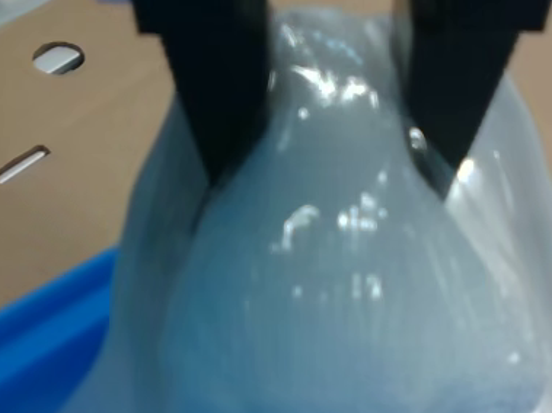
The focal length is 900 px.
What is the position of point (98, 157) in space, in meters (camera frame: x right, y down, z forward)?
(-0.080, -0.022, 0.411)

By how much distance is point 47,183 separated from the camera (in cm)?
39.8

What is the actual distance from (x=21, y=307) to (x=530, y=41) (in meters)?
0.38

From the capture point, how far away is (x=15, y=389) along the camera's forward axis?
0.569ft

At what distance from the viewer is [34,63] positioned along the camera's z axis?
0.45 meters

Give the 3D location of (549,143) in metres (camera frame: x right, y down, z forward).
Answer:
(0.132, -0.031, 0.436)

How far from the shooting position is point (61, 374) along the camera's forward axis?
18.2 cm

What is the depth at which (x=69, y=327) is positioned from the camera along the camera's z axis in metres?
0.18

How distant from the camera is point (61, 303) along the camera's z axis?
183mm

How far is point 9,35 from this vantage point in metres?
0.47

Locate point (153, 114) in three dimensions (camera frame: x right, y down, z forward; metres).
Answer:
(-0.058, -0.044, 0.433)

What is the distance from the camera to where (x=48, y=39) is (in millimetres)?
464

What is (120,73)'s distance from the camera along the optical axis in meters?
0.45
